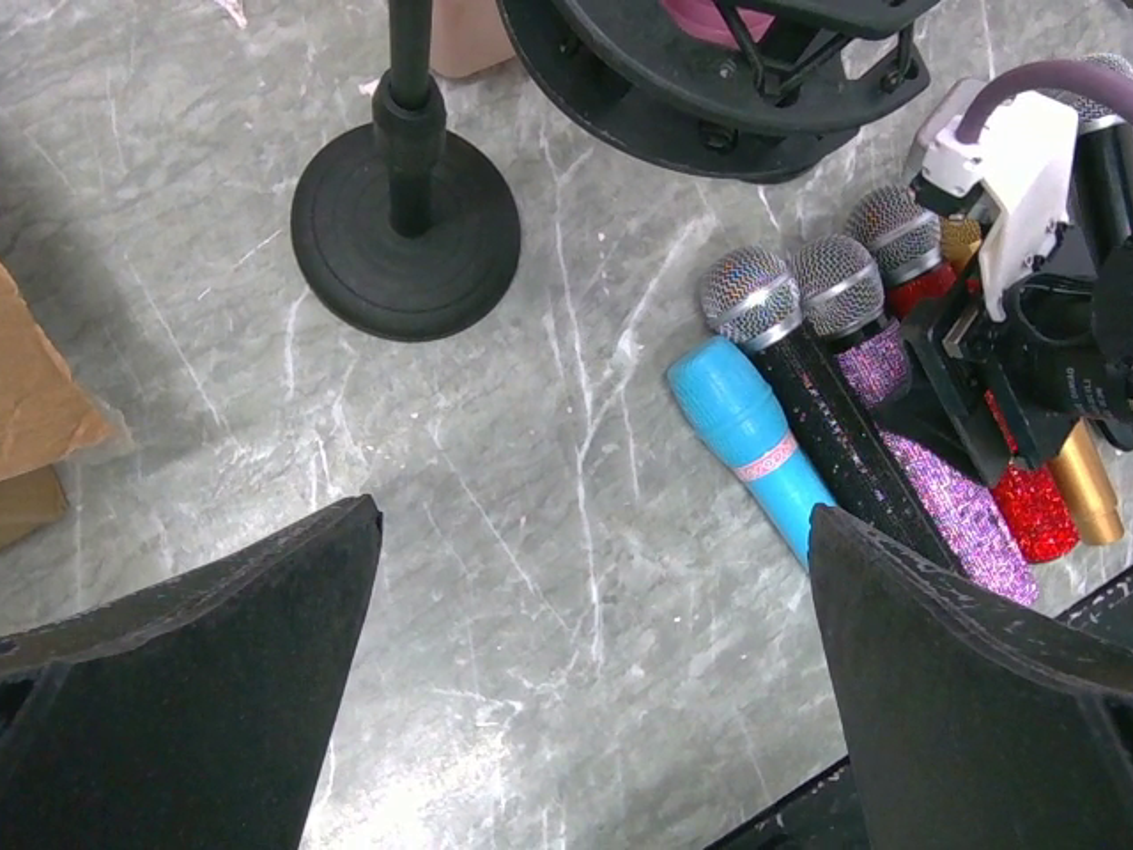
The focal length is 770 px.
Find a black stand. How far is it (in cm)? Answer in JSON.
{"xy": [402, 204], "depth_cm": 32.7}
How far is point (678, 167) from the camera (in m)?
0.16
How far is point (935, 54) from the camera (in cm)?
48.2
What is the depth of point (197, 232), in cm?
36.0
